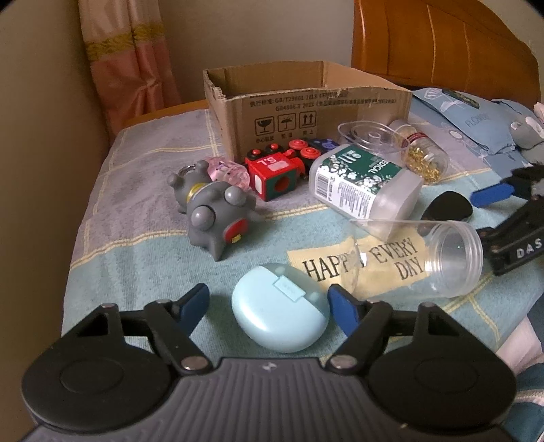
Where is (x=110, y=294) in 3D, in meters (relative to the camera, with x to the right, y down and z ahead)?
(-0.118, 0.048, 0.156)

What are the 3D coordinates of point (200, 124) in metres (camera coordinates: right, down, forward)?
(-0.103, -0.155, 0.347)

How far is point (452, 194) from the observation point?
0.703 ft

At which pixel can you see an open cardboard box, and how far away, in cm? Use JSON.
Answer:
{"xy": [306, 105], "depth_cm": 23.5}

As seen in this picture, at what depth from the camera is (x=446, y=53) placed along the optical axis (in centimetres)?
68.2

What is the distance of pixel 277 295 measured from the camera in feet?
0.427

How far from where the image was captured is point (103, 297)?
154 mm

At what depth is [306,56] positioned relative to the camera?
0.837 meters

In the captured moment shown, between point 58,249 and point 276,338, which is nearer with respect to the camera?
point 276,338

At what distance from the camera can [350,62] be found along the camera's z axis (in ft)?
2.854

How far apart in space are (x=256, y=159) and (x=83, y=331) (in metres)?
0.199

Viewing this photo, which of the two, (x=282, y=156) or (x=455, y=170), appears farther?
(x=455, y=170)

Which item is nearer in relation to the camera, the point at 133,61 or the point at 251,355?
the point at 251,355

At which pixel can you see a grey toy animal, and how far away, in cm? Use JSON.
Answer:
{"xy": [217, 214], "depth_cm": 17.1}

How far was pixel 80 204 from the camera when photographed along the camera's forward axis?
48.6cm

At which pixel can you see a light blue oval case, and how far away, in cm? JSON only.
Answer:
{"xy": [281, 306], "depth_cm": 12.6}

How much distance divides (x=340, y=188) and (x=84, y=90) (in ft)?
2.292

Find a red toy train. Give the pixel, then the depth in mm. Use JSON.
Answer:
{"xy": [278, 168], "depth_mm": 216}

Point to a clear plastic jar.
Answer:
(425, 258)

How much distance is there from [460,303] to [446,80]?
1138mm

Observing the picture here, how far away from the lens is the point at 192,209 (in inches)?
6.89

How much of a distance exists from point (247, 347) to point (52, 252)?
473mm

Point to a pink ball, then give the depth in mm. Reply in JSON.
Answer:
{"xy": [226, 170], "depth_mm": 216}
